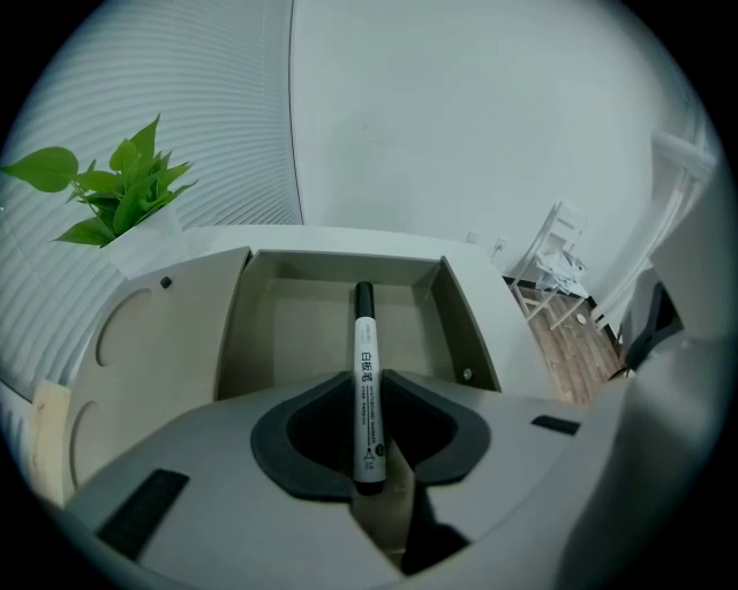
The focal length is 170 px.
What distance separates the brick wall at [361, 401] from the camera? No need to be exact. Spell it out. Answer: Not found
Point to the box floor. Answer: [288, 330]
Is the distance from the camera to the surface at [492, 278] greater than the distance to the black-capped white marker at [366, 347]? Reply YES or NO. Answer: YES
